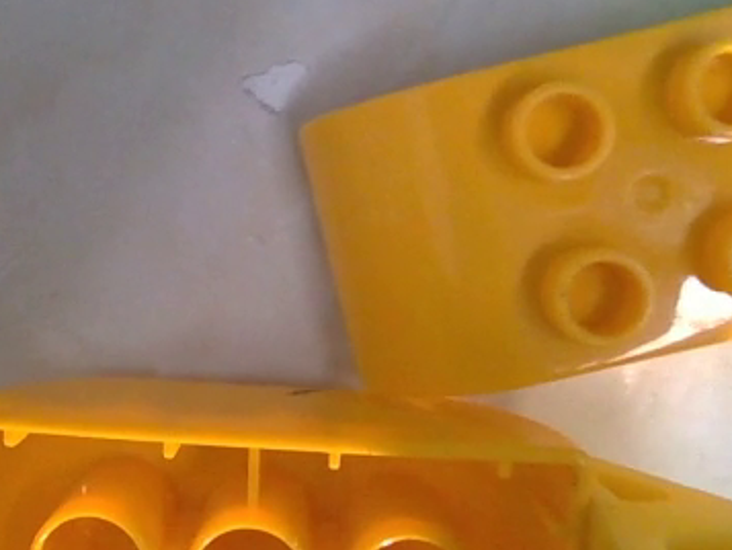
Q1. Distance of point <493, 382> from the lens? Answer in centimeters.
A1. 8.5 cm

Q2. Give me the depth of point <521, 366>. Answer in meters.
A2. 0.084 m

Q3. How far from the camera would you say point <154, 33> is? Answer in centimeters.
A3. 9.5 cm

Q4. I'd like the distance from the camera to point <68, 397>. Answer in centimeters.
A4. 8.6 cm

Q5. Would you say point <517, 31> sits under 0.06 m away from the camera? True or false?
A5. false

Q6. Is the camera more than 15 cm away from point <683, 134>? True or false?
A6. false

